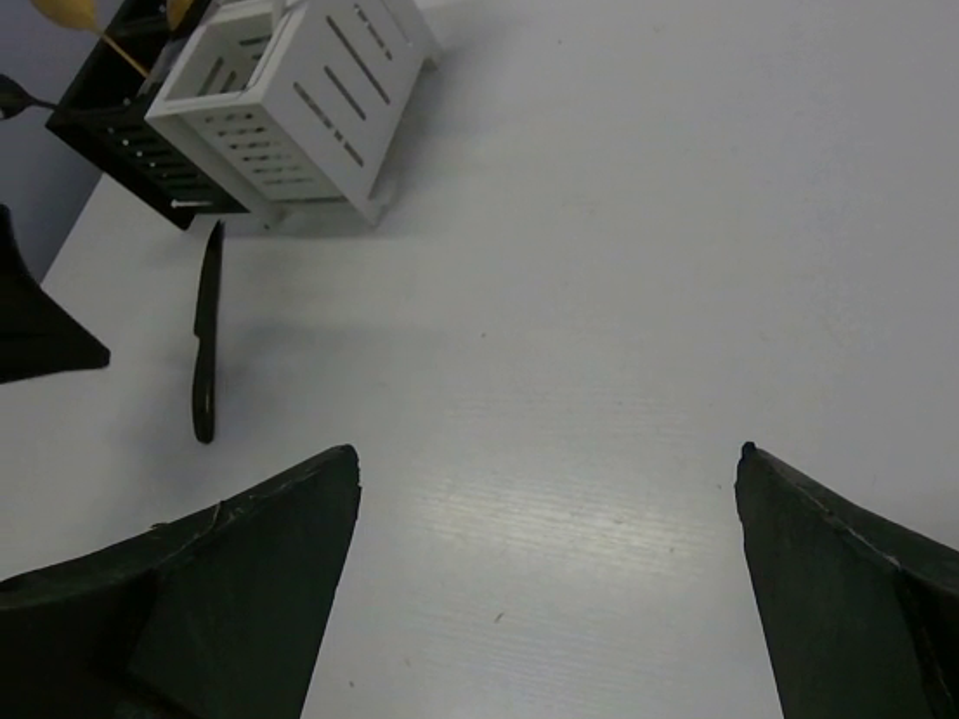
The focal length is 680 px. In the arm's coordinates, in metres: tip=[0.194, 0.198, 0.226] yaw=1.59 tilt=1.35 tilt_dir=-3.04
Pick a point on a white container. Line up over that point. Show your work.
White container: at (287, 115)
Going straight down, the gripper lands at: (713, 604)
Error right in the picture: about -0.227 m
Error up in the picture: about 0.297 m
Picture right, in the arm's axes = (cos(yaw), sin(yaw)) = (cos(1.59), sin(1.59)) = (-0.019, 1.000)
Picture up, in the arm's axes = (-sin(yaw), cos(yaw)) = (-1.000, -0.019)
Move = error right * picture right + error up * picture up = -0.227 * (-0.019, 1.000) + 0.297 * (-1.000, -0.019) = (-0.293, -0.233) m
Target = tip + move = (0.194, 0.198) + (-0.293, -0.233) = (-0.099, -0.035) m
Distance to move = sqrt((-0.293)^2 + (-0.233)^2) = 0.374 m
Lined up before moving (within 0.02 m)? 0.374 >= 0.02, so no
